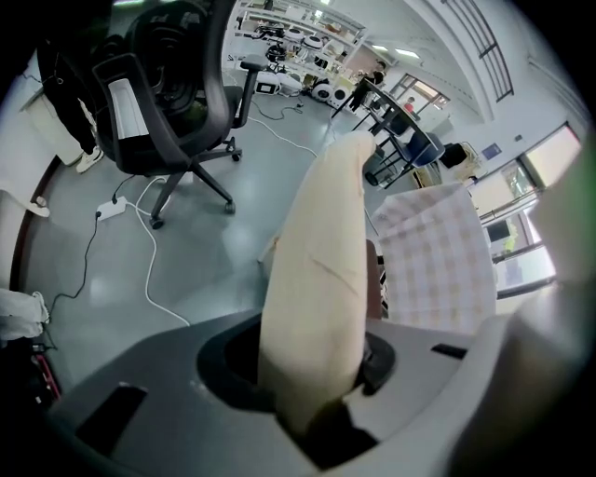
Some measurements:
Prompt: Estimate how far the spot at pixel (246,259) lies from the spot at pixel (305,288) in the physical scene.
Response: It comes to 65.3 cm.

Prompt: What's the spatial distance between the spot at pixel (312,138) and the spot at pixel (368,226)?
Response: It's about 100.9 cm.

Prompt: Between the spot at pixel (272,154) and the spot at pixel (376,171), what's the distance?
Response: 111.6 cm or so.

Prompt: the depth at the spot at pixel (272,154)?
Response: Approximately 94.9 cm.

